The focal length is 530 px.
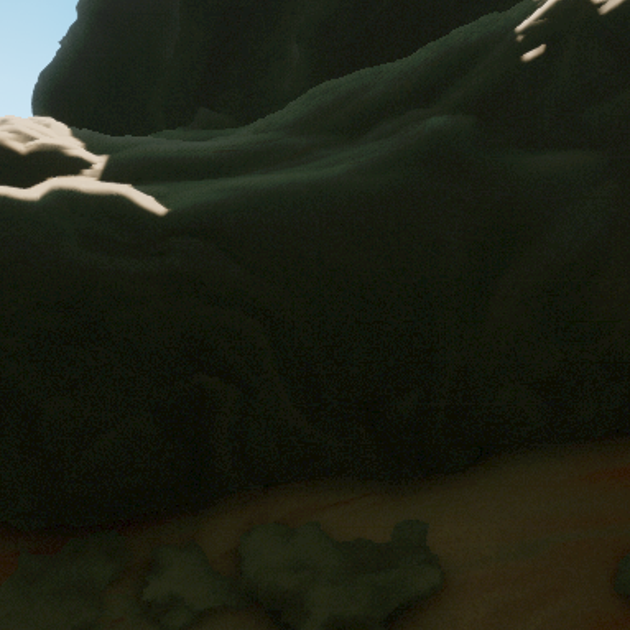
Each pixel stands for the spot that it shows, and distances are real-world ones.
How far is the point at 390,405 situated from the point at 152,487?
18.6 ft

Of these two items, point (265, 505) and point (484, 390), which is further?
point (265, 505)

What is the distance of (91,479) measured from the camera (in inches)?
436

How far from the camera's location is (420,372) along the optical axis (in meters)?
9.18

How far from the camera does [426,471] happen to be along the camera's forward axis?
34.4 feet

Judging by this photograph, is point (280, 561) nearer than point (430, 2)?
Yes

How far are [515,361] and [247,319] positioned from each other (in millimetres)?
4950

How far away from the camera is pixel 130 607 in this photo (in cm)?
1032

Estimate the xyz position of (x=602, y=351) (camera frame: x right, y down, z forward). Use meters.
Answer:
(5.29, 0.59, 10.15)

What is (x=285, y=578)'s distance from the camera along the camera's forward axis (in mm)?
9403

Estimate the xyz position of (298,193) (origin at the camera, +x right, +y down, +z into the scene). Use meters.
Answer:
(-0.30, -2.15, 8.95)

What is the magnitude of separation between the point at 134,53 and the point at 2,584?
992 inches

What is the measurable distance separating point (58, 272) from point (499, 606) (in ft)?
29.3

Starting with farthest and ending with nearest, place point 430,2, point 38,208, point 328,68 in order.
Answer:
point 328,68 > point 430,2 > point 38,208

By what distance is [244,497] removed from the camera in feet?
39.3

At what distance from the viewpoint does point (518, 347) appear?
976 cm

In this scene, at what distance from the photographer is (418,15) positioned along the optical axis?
2030 cm

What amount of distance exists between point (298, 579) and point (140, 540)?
13.3 ft

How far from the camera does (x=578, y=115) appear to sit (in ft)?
34.3

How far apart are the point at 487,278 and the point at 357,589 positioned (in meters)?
5.35

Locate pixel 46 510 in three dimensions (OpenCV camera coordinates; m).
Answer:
(-5.45, 3.88, 11.09)

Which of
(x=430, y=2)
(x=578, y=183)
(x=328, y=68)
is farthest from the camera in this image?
(x=328, y=68)

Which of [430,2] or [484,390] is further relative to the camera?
[430,2]
